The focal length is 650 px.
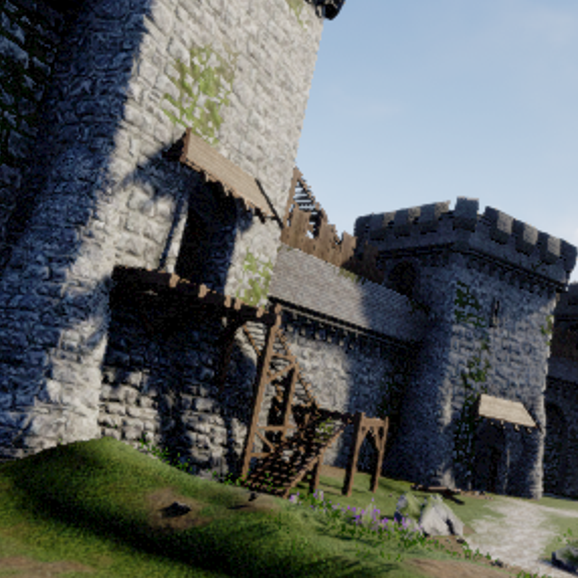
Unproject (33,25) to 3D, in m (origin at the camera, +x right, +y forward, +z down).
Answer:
(-7.31, 19.35, -7.67)

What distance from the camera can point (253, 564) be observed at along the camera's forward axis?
12.5 meters

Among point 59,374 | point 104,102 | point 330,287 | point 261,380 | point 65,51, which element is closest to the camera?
point 59,374

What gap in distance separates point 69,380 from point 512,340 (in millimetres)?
30869

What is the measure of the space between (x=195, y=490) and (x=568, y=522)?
24058 mm

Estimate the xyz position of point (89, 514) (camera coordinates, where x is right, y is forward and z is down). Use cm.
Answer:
(-420, 1445, 483)

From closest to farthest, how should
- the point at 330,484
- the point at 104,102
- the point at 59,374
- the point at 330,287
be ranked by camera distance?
1. the point at 59,374
2. the point at 104,102
3. the point at 330,484
4. the point at 330,287

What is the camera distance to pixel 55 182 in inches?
731

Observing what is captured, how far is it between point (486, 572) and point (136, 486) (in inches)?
318

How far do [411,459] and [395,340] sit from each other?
22.3 feet

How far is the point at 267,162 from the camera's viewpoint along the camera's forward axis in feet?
83.1

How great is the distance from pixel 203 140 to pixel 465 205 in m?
21.3

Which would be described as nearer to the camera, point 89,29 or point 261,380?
point 89,29

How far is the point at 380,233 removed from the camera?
4424 centimetres

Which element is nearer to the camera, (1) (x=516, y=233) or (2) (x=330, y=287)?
(2) (x=330, y=287)

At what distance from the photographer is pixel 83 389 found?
17.6m

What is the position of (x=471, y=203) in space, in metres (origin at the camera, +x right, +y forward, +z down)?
(11.15, 38.08, -5.21)

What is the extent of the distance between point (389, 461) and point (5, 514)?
26136 millimetres

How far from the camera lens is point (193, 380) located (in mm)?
22479

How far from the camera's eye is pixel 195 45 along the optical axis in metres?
20.9

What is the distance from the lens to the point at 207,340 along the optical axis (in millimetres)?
23123

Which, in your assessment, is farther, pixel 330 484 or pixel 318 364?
pixel 318 364

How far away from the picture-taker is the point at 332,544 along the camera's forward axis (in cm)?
1336
